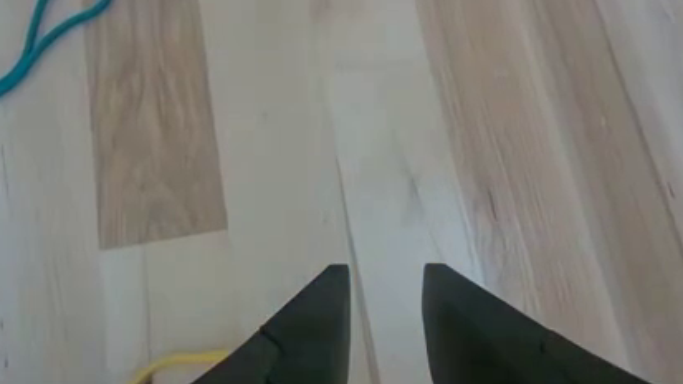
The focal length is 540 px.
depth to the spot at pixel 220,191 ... 19.7 centimeters
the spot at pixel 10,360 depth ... 17.9 centimeters
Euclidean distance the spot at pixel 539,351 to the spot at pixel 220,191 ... 14.8 centimeters
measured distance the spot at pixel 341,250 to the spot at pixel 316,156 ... 3.7 centimeters
